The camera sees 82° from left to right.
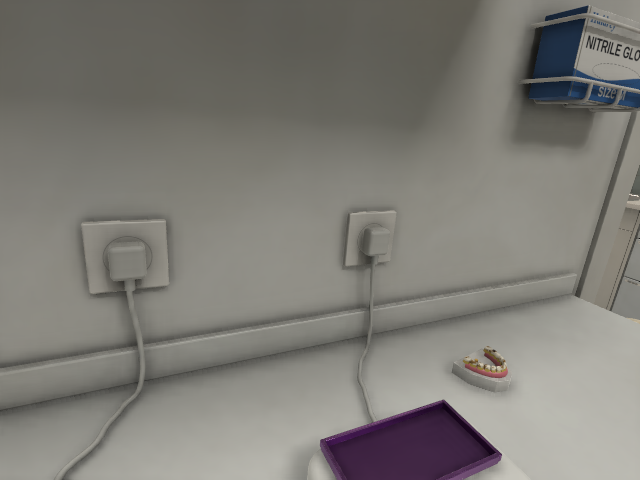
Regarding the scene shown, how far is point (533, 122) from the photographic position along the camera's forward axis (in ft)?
2.127

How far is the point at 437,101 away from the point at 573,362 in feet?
1.519

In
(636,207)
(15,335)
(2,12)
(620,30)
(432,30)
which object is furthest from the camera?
(636,207)

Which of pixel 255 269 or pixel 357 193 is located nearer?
pixel 255 269

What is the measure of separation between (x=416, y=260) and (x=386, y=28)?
0.353 m

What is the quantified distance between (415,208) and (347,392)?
0.298 meters

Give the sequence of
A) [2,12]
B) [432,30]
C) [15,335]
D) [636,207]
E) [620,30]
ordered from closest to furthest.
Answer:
[2,12] < [15,335] < [432,30] < [620,30] < [636,207]

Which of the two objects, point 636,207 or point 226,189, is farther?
point 636,207

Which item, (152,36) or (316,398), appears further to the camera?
(316,398)

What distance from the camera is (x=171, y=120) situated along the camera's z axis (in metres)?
0.407

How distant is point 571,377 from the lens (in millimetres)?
549

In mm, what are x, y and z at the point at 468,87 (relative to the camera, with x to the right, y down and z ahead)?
(228, -234, 565)

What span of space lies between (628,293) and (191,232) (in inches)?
114.77

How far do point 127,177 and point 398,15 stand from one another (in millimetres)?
394

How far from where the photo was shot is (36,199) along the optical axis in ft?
1.236

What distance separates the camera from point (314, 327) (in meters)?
0.562

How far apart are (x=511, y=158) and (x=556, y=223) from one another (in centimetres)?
22.1

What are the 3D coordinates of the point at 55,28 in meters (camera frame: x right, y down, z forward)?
(-0.246, -0.197, 0.343)

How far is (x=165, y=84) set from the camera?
394 millimetres

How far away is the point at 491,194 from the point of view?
658mm

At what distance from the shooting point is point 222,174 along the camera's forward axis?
0.448 m

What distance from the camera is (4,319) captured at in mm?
397

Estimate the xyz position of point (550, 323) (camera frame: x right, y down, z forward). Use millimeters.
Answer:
(442, 160, 707)
